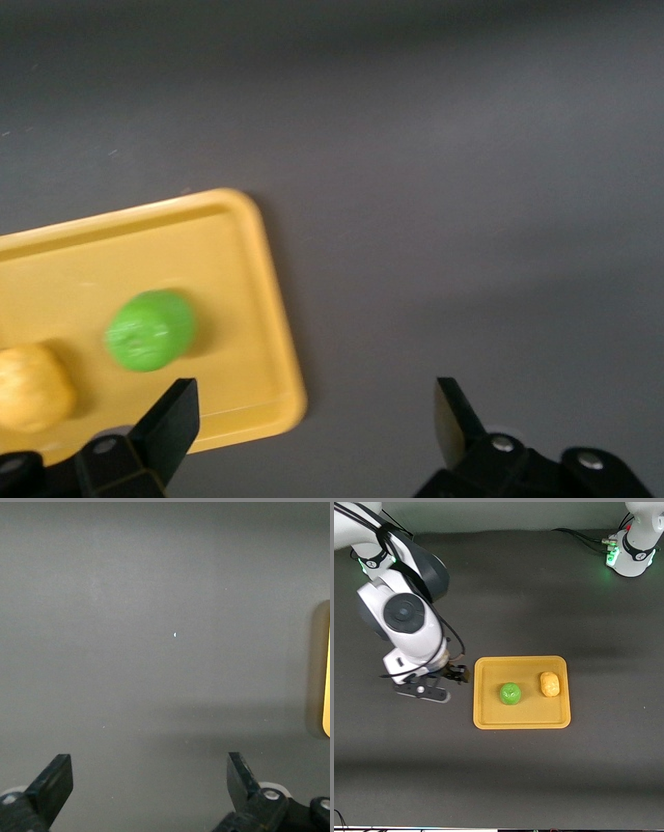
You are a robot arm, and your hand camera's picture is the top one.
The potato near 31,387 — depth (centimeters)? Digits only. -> 37.5
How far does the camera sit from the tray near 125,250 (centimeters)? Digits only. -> 41.3
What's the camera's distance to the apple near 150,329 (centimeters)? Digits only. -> 36.1
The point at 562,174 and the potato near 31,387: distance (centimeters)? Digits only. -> 57.4
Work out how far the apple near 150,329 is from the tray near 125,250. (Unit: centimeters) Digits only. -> 10.1
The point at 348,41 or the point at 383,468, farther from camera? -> point at 383,468
